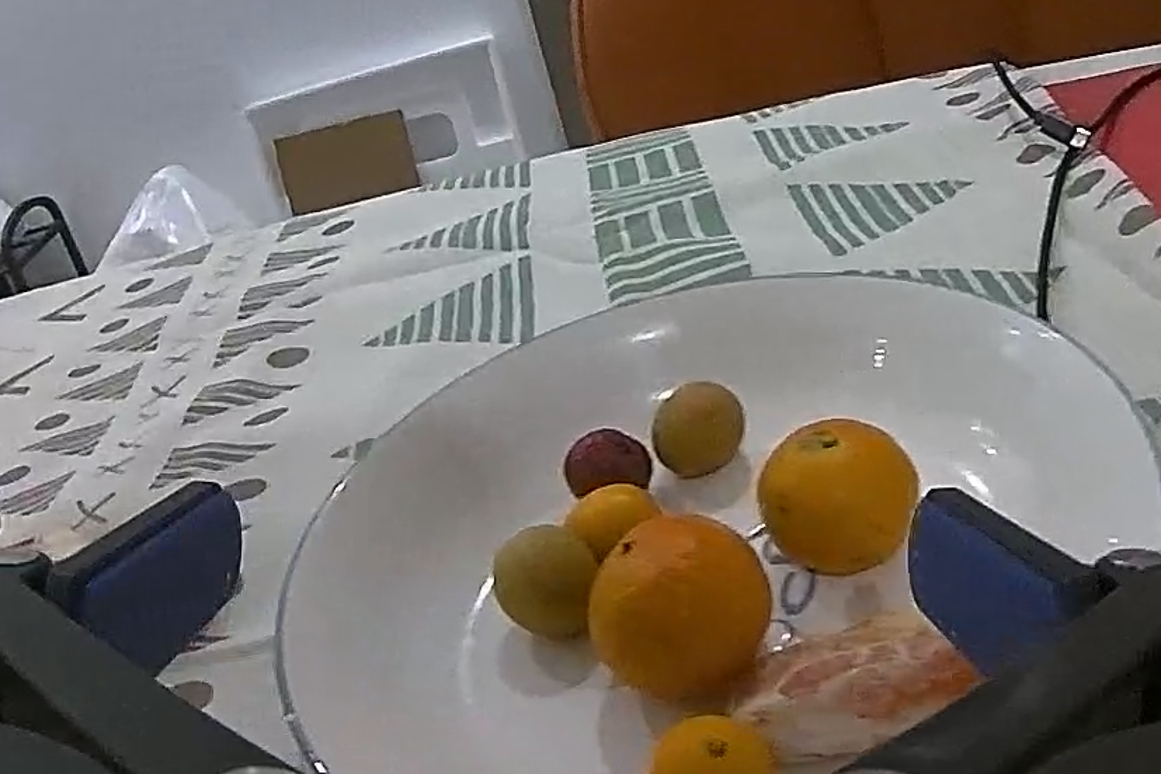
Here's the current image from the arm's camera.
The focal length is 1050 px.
Question: What's the actual width across the brown round fruit at [698, 420], in millimeters?
Answer: approx. 25 mm

Question: distance camera the white plate at [402, 667]
I need it in millimeters.
Answer: approx. 232 mm

Question: What is the depth value of the red fruit at [605, 458], in millimeters?
Answer: approx. 280 mm

Question: Give an estimate of the distance between the white plate at [402, 667] and the red fruit at [605, 458]. I need it in millimeters.
Answer: approx. 81 mm

